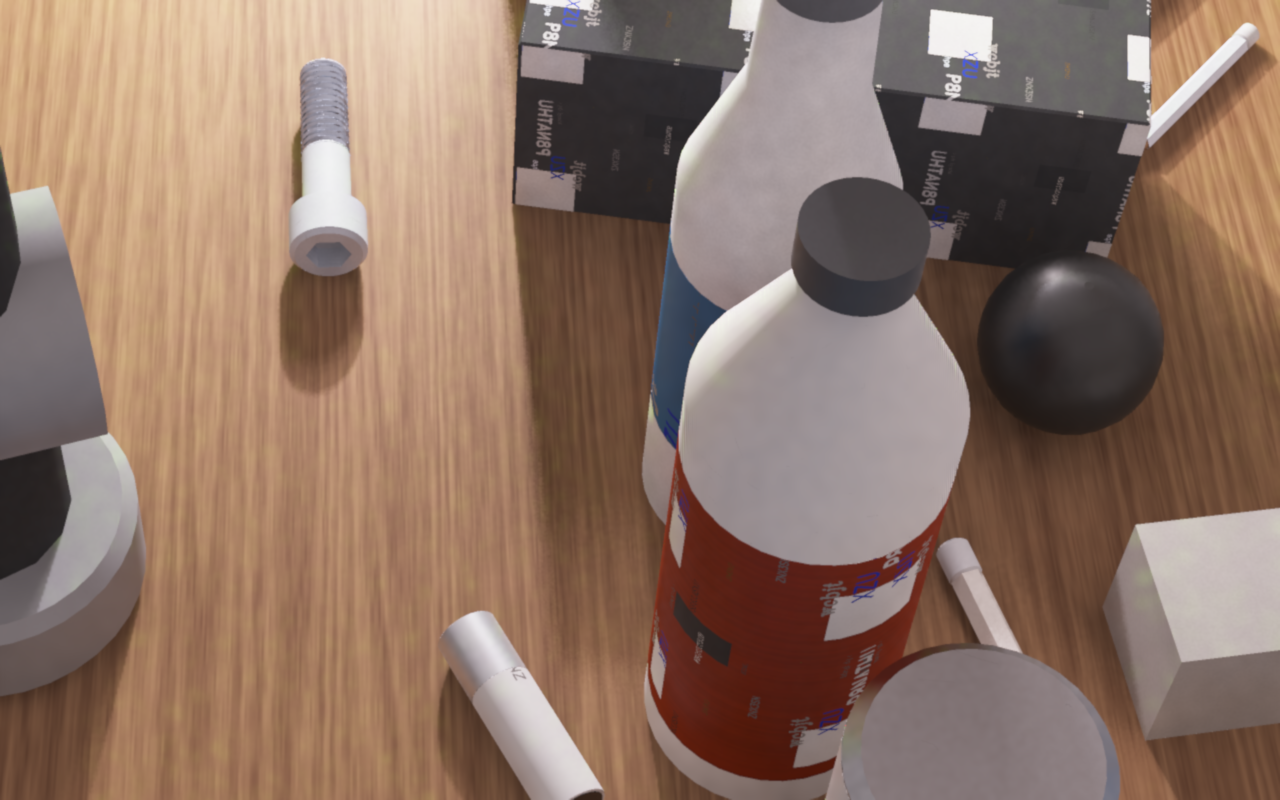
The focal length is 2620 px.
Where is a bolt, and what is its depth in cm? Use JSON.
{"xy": [326, 178], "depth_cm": 83.4}
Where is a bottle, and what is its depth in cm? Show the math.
Pixel: (803, 500)
Opposite edges: (673, 470), (945, 509)
Span in pixels = √((945 - 673)² + (509 - 470)²) = 275 px
Actual span ≈ 6.8 cm
Depth = focal length × actual span / span in pixels = 2620 × 6.8 / 275 = 64.8 cm
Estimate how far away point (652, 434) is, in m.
0.772
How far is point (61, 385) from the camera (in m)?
0.655
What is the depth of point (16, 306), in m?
0.648
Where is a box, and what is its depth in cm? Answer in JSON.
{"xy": [950, 82], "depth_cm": 79.9}
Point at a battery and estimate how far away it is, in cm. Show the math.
Pixel: (516, 711)
Opposite edges: (491, 734), (545, 700)
Span in pixels = √((545 - 491)² + (734 - 700)²) = 64 px
Actual span ≈ 1.8 cm
Depth = focal length × actual span / span in pixels = 2620 × 1.8 / 64 = 73.7 cm
